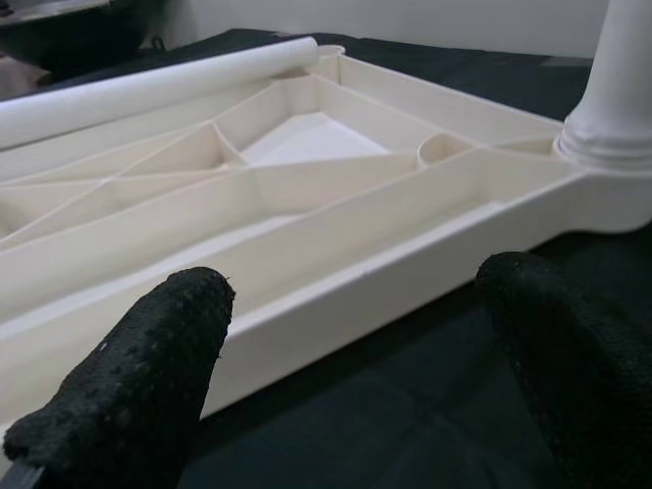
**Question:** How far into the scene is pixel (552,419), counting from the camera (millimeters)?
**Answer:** 73 millimeters

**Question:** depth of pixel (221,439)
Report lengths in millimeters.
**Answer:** 132 millimeters

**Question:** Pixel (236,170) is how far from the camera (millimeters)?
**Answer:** 218 millimeters

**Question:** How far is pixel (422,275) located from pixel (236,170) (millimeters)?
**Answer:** 119 millimeters

